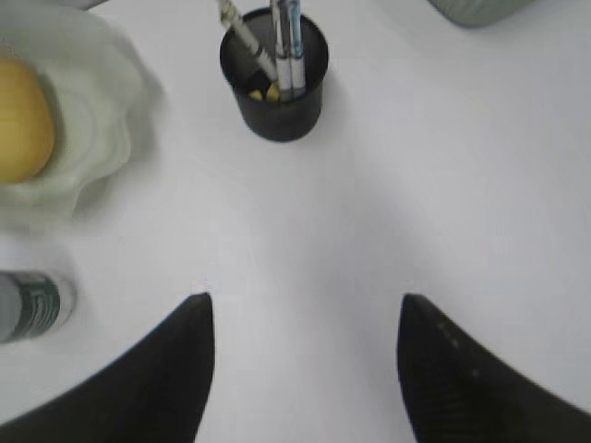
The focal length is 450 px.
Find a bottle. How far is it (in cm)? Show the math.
Pixel: (38, 300)
Edge pixels: (37, 271), (37, 335)
Apparent size = 335 − 271 = 64 px
Actual size ≈ 5.2 cm
Depth = focal length × actual size ÷ apparent size = 450 × 5.2 ÷ 64 = 36.6 cm
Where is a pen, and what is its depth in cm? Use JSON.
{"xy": [231, 17], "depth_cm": 32.5}
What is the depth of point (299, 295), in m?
0.406
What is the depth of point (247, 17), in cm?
35.2
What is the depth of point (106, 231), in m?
0.419
